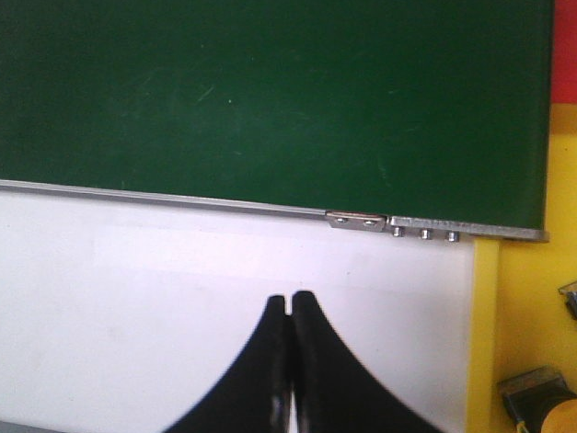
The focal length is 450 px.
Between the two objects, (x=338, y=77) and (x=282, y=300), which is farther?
(x=338, y=77)

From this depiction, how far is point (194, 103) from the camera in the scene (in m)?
0.262

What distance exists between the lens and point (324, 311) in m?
0.309

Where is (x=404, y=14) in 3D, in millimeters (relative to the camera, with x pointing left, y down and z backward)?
(-64, -112, -251)

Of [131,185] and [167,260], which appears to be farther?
[167,260]

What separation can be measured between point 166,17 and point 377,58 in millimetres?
128

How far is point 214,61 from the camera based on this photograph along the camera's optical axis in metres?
0.263

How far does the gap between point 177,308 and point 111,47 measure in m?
0.177

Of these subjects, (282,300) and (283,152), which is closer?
(282,300)

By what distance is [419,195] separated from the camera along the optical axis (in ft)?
0.786

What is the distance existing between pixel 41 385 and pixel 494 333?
1.011 feet

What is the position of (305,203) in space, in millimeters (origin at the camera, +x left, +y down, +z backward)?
(-9, -7, -247)

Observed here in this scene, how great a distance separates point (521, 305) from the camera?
0.949ft

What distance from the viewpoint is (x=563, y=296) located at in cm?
28.6

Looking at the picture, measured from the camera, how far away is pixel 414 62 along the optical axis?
24.7cm

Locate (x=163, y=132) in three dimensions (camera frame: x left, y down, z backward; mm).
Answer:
(73, -49, -262)

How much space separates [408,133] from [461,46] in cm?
5.5

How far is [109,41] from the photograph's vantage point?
273 mm

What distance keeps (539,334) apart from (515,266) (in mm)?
43

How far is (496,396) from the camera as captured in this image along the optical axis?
0.916ft

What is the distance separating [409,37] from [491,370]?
193 millimetres

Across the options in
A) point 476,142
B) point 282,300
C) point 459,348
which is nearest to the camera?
point 282,300

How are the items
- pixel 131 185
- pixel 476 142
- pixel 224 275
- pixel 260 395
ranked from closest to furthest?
pixel 260 395 < pixel 476 142 < pixel 131 185 < pixel 224 275
